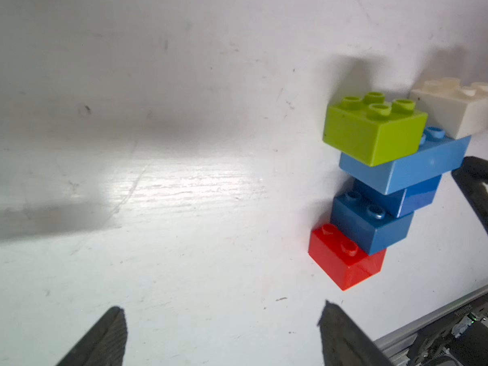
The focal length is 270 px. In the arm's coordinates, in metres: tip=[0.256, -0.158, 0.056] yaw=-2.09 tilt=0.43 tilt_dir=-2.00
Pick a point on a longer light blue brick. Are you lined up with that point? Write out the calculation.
Longer light blue brick: at (422, 169)
Going straight down, the gripper lands at: (187, 237)
Gap right in the image ≈ 0.117 m
Gap up in the image ≈ 0.025 m
Image right, in the arm's axes = (cos(yaw), sin(yaw)) = (cos(-2.09), sin(-2.09)) = (-0.496, -0.868)
Image up, in the arm's axes = (-sin(yaw), cos(yaw)) = (0.868, -0.496)
Move = gap right × image right + gap up × image up = 0.117 × (-0.496, -0.868) + 0.025 × (0.868, -0.496) = (-0.036, -0.114) m
Target = tip + move = (0.256, -0.158) + (-0.036, -0.114) = (0.220, -0.272) m
Length of the move = √((-0.036)² + (-0.114)²) = 0.120 m
Lined up (within 0.02 m)? 0.120 ≥ 0.02, so no
